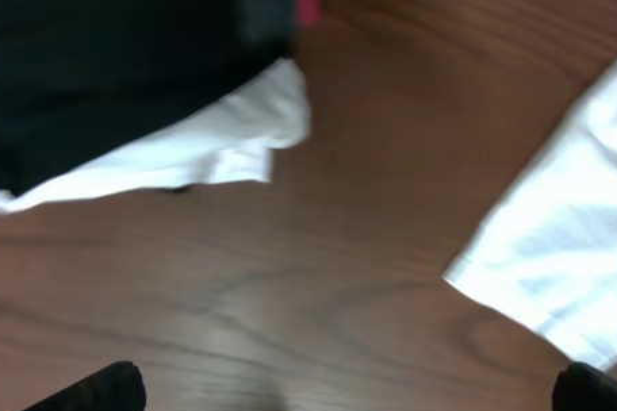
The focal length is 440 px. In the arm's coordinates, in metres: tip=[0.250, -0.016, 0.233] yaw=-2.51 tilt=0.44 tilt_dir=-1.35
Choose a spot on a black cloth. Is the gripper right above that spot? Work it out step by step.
Black cloth: pixel (61, 69)
Going straight down, the gripper lands at: (291, 258)
Error right in the image: about -0.112 m
Error up in the image: about 0.102 m
Image right, in the arm's axes = (cos(yaw), sin(yaw)) = (cos(-2.51), sin(-2.51)) = (-0.807, -0.590)
Image up, in the arm's axes = (-sin(yaw), cos(yaw)) = (0.590, -0.807)
Move = error right * image right + error up * image up = -0.112 * (-0.807, -0.590) + 0.102 * (0.590, -0.807) = (0.151, -0.016) m
New position = tip + move = (0.250, -0.016) + (0.151, -0.016) = (0.401, -0.032) m
Distance to move = sqrt(0.151^2 + (-0.016)^2) = 0.152 m
Lined up (within 0.02 m)? 0.152 >= 0.02, so no
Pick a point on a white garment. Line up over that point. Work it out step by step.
White garment: pixel (609, 257)
Going straight down, the gripper lands at: (291, 258)
Error right in the image: about 0.274 m
Error up in the image: about -0.003 m
Image right, in the arm's axes = (cos(yaw), sin(yaw)) = (cos(-2.51), sin(-2.51)) = (-0.807, -0.590)
Image up, in the arm's axes = (-sin(yaw), cos(yaw)) = (0.590, -0.807)
Move = error right * image right + error up * image up = 0.274 * (-0.807, -0.590) + (-0.003) * (0.590, -0.807) = (-0.223, -0.159) m
New position = tip + move = (0.250, -0.016) + (-0.223, -0.159) = (0.027, -0.175) m
Distance to move = sqrt((-0.223)^2 + (-0.159)^2) = 0.274 m
Lined up before the move (within 0.02 m)? 0.274 >= 0.02, so no
